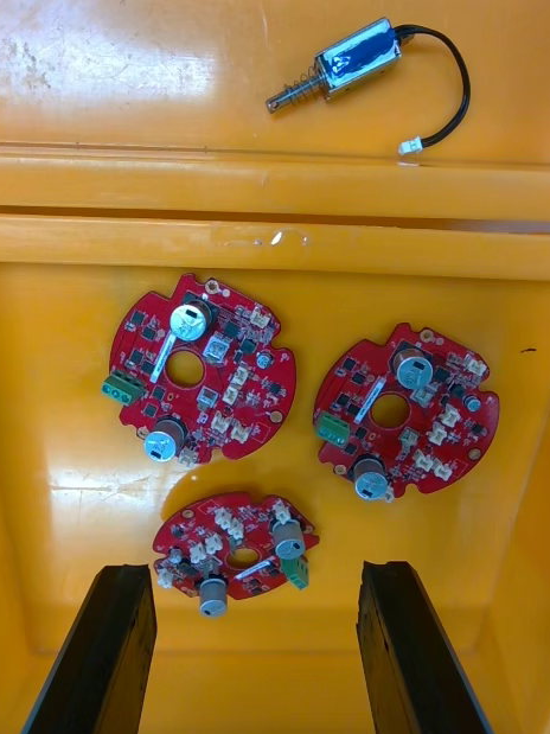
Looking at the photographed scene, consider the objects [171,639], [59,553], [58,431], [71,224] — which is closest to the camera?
[71,224]

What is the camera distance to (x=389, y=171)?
14.2 centimetres

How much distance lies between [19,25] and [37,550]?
0.873 feet

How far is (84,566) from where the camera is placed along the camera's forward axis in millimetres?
280

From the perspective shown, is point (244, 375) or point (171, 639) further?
point (171, 639)

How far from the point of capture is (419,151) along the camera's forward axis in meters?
0.196

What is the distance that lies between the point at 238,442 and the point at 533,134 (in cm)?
19.2

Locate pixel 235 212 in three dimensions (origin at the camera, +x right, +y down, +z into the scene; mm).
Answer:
(-12, -48, 145)

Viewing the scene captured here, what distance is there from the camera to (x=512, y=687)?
0.286 meters

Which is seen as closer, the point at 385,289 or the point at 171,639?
the point at 385,289

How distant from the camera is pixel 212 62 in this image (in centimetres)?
18.3

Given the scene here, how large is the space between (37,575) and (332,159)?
288 millimetres

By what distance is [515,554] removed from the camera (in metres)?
0.283

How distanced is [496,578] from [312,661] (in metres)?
0.132

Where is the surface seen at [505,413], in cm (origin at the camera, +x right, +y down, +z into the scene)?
(12.3, 2.5, 25.3)

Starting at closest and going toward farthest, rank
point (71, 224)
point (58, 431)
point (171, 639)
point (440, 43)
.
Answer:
point (71, 224)
point (440, 43)
point (58, 431)
point (171, 639)

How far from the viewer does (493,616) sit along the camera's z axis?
304 millimetres

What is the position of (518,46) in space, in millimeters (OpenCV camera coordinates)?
(98, -129, 187)

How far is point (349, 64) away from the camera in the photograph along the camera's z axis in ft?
0.574

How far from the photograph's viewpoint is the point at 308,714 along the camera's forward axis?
0.290 meters

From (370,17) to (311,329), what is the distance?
130mm

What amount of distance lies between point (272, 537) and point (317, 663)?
118 mm

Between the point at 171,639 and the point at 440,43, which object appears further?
the point at 171,639
